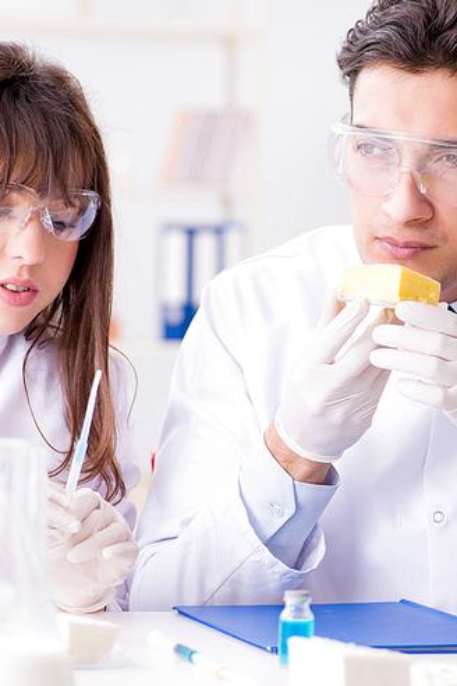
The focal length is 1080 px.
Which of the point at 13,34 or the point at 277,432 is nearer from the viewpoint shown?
the point at 277,432

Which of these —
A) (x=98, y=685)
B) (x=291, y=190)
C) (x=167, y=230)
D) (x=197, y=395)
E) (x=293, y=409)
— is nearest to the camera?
(x=98, y=685)

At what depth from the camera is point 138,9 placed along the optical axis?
172 inches

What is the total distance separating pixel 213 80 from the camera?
14.7 feet

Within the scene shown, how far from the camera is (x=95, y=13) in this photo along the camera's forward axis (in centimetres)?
433

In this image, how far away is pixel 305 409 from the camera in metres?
1.54

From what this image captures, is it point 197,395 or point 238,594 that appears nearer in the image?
point 238,594

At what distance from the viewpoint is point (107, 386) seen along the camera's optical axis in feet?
6.03

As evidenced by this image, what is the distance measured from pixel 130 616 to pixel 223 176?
277cm

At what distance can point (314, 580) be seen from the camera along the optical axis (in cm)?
178

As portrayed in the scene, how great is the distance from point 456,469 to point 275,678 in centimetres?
77

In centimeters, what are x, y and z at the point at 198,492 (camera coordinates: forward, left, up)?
(175, 5, -24)

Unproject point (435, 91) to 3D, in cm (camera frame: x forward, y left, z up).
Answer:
(171, -33, 40)

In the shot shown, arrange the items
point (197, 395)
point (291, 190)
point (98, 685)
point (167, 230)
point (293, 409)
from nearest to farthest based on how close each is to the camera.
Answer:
point (98, 685) < point (293, 409) < point (197, 395) < point (167, 230) < point (291, 190)

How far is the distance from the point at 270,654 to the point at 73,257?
31.9 inches

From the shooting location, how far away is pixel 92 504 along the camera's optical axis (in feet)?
4.58

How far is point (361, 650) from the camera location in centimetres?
92

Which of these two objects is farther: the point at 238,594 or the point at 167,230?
the point at 167,230

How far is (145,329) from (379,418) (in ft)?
8.70

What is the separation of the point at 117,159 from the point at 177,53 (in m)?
0.70

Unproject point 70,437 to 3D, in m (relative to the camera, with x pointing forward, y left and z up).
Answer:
(1.84, 0.27, -0.16)

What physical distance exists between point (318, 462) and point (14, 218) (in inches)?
23.2

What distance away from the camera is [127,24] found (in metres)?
3.73
